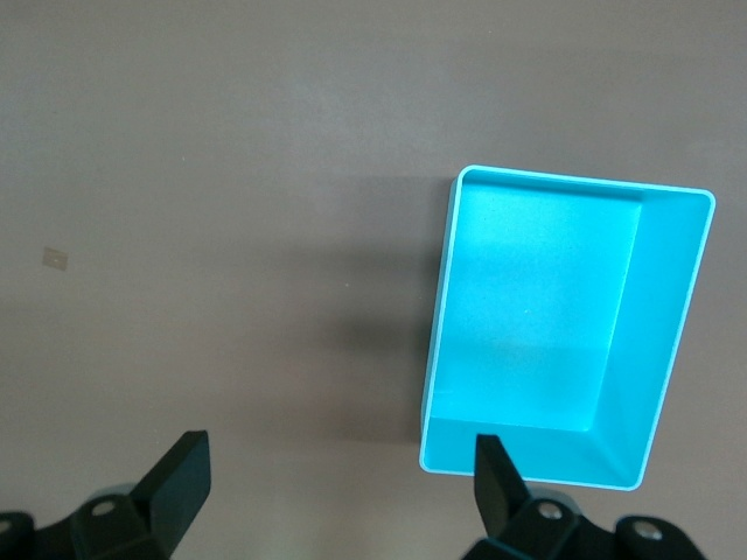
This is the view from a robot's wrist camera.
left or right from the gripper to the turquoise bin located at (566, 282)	Right.
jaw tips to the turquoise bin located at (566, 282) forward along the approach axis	37.1 centimetres.
